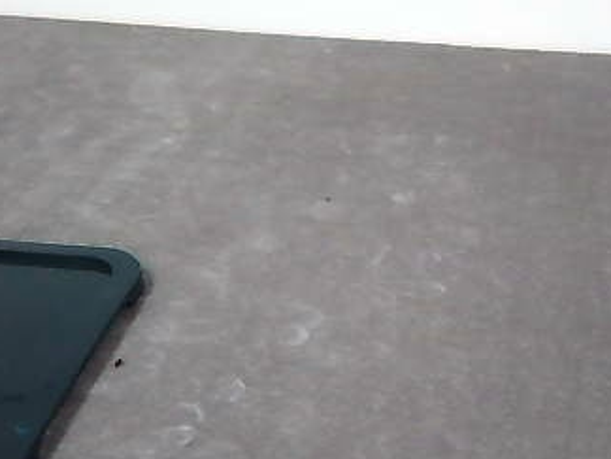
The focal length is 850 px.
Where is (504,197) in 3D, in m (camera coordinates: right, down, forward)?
(0.109, -0.018, 0.464)

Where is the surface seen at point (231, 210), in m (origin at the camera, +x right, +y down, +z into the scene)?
(-0.039, -0.010, 0.451)

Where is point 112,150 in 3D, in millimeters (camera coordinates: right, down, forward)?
(-116, -47, 521)

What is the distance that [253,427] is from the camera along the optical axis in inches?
11.94

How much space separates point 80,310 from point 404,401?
0.475ft

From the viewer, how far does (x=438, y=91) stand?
0.608 metres

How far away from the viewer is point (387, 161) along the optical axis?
1.665 feet

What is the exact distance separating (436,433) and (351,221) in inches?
6.37

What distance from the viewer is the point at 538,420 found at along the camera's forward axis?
306mm

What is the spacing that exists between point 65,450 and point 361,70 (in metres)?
0.424

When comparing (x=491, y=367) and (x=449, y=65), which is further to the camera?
(x=449, y=65)

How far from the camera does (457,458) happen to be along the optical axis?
289 millimetres

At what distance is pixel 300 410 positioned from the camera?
31.2 centimetres

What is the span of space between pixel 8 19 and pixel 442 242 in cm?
49.7

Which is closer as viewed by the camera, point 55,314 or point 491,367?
point 491,367

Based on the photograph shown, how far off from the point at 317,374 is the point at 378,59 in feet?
1.292

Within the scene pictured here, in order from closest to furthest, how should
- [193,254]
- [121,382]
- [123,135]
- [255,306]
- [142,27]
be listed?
1. [121,382]
2. [255,306]
3. [193,254]
4. [123,135]
5. [142,27]

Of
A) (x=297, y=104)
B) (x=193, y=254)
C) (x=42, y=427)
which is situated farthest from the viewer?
(x=297, y=104)

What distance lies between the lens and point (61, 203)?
0.460 metres

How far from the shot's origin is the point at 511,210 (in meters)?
0.451

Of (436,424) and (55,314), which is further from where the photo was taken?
(55,314)

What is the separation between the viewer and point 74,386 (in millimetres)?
323

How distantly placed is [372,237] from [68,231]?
15.2 cm
